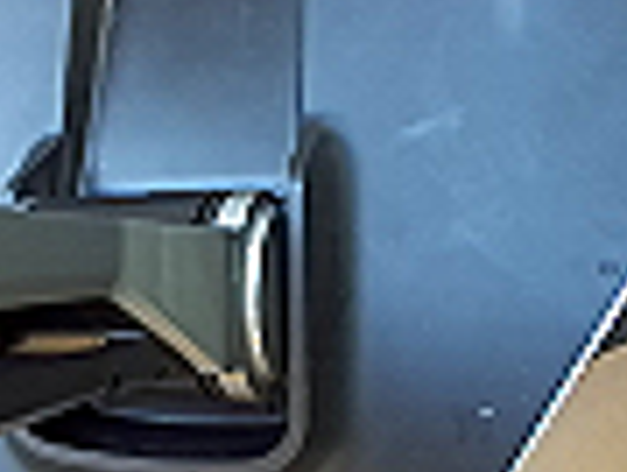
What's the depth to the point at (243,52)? It's about 20 in away.
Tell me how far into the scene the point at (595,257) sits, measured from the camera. 15 in.
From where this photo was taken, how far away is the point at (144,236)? Around 11 in.
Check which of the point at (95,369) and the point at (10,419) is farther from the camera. The point at (95,369) is further away.
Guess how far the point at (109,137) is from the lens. Its depth is about 20 in.
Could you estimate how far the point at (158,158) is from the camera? 20 in from the camera.
